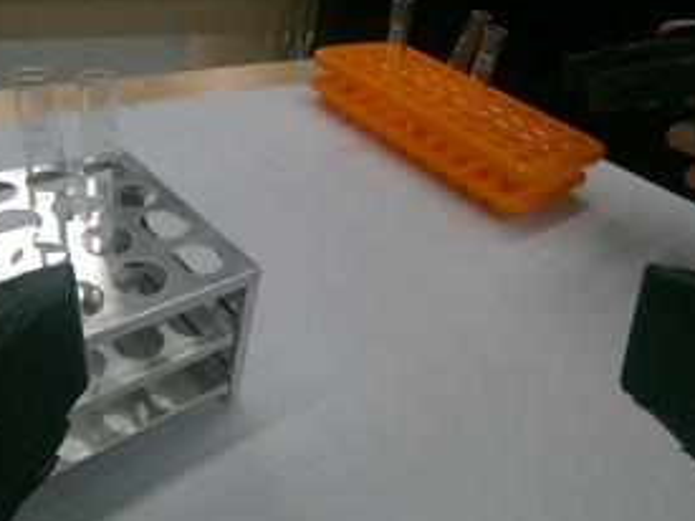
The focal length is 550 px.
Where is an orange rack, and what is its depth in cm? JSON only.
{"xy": [486, 142], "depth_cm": 40.7}
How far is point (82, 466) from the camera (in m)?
0.20
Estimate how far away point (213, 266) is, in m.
0.21
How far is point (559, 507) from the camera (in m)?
0.23
